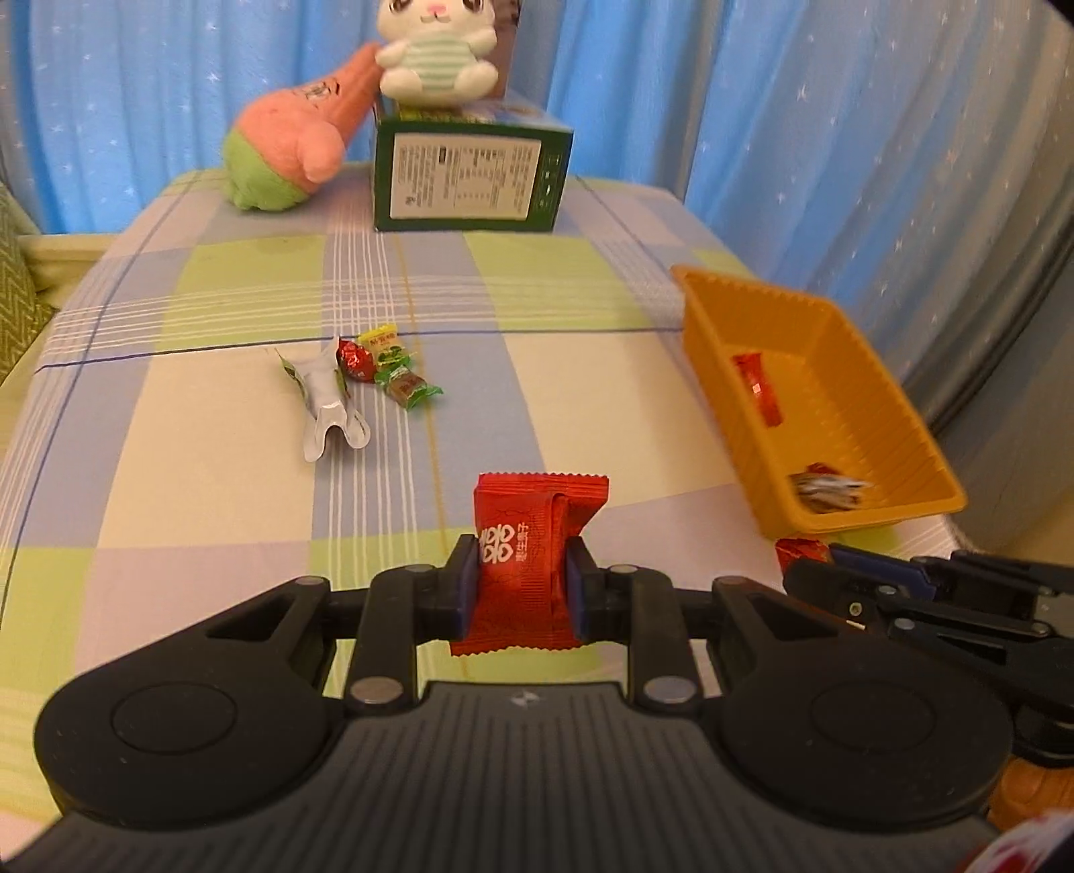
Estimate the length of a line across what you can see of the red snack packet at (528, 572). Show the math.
Real span ≈ 5.1 cm
Endpoints: (517, 647), (543, 473)
Span in the image = √((543 - 517)² + (647 - 473)²) = 176 px
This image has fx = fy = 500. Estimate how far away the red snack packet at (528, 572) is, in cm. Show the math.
Distance from the camera = focal length · real span / span in the image = 500 · 5.1 / 176 = 14.5 cm
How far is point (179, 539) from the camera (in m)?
0.239
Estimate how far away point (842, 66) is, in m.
0.566
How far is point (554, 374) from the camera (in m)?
0.392
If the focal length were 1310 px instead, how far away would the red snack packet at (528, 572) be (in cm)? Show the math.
Distance from the camera = focal length · real span / span in the image = 1310 · 5.1 / 176 = 38.0 cm
